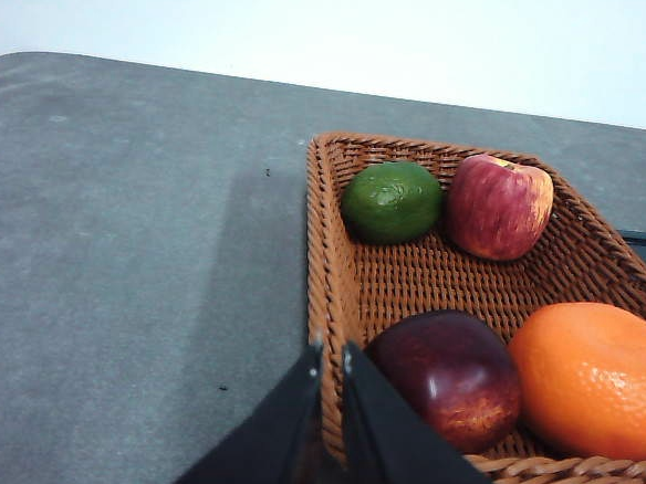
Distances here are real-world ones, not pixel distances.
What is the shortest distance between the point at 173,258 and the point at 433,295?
0.574ft

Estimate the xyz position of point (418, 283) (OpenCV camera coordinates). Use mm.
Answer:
(64, 28, 334)

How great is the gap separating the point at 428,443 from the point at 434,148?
34.6 centimetres

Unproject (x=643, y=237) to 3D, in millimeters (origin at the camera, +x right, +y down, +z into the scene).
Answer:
(286, -4, 443)

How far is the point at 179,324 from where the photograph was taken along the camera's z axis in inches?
11.49

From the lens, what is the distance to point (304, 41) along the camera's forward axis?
67.9 cm

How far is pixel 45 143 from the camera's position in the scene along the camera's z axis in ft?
1.503

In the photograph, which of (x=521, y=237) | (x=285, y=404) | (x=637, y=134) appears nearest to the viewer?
(x=285, y=404)

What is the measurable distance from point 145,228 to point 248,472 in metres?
0.318

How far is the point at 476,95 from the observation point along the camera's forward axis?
28.62 inches

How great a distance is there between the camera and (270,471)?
0.075m

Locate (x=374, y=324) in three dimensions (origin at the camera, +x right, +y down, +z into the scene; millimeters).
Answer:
(30, 48, 294)

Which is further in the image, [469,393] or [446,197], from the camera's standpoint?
[446,197]

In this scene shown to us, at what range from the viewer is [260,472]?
0.075m

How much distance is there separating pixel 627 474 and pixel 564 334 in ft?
0.214

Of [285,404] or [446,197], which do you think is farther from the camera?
[446,197]

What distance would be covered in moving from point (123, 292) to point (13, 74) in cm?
43.6

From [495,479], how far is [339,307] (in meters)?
0.089

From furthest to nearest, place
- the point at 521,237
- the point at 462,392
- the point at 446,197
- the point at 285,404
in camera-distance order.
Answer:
the point at 446,197
the point at 521,237
the point at 462,392
the point at 285,404

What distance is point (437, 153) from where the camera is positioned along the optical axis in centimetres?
40.4

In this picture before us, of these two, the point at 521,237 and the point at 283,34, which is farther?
the point at 283,34

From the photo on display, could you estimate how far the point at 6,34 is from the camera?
0.668 meters

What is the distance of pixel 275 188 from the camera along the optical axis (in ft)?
1.464
